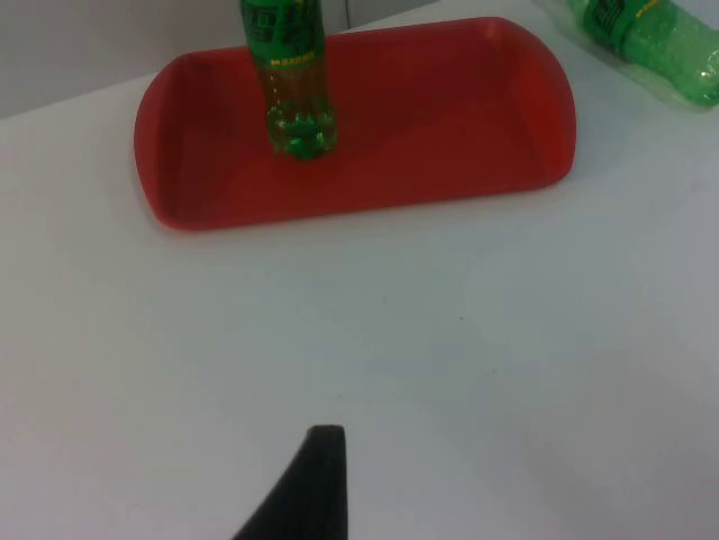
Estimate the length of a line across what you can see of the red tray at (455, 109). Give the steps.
Physical span ≈ 38.1 cm
Opposite edges: (134, 149), (570, 95)
Span in the image = sqrt((570 - 134)^2 + (149 - 95)^2) = 439 px
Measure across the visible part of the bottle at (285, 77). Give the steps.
Physical span ≈ 5.4 cm
Opposite edges: (260, 81), (326, 73)
Span in the image = sqrt((326 - 260)^2 + (81 - 73)^2) = 66 px
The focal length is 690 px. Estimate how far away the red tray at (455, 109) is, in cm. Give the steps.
Distance = focal length * physical span / span in the image = 690 * 38.1 / 439 = 59.9 cm
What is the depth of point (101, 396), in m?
0.473
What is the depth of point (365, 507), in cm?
41.1
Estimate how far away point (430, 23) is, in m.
0.721
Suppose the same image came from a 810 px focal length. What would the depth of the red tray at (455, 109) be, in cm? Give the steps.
Distance = focal length * physical span / span in the image = 810 * 38.1 / 439 = 70.3 cm
